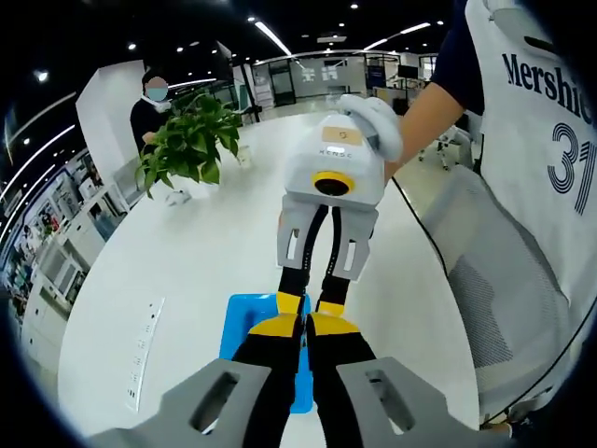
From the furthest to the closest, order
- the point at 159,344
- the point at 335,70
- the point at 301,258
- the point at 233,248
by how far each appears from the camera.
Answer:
the point at 335,70 > the point at 233,248 > the point at 159,344 > the point at 301,258

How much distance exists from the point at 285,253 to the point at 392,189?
0.437m

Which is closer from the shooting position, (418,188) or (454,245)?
(454,245)

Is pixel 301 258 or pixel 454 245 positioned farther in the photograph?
pixel 454 245

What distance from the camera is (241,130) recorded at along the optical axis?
144.7 cm

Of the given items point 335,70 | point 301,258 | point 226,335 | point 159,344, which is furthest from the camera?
point 335,70

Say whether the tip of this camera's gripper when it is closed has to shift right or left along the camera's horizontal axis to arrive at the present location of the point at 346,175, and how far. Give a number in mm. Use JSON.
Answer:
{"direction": "right", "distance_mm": 24}

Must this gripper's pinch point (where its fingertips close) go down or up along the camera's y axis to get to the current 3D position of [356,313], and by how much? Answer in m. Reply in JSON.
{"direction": "down", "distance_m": 0.078}

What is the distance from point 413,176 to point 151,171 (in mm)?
2229

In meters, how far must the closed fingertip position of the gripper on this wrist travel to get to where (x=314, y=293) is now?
0.210

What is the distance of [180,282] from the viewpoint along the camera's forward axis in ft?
1.213

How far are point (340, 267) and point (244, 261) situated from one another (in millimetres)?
281

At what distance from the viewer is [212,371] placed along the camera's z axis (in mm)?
47

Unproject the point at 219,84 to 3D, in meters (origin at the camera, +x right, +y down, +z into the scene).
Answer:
(-2.462, -4.207, 4.404)

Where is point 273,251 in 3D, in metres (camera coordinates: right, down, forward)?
(-0.059, 0.055, 0.403)

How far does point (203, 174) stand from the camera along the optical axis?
52.1 cm

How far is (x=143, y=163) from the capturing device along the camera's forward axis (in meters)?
0.456

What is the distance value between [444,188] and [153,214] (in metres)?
0.962

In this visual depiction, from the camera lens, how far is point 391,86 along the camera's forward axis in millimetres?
4089

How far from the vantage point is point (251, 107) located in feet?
4.965

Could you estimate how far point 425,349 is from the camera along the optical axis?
203 mm

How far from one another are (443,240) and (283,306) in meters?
0.370

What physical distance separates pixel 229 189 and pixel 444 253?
657 mm

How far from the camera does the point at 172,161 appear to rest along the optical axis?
0.457 meters

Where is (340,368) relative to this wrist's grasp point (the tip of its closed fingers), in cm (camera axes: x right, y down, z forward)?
(0.9, -1.1, -6.4)

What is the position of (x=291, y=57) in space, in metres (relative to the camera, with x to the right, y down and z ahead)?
(-0.328, -5.232, 4.486)

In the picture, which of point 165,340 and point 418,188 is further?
point 418,188
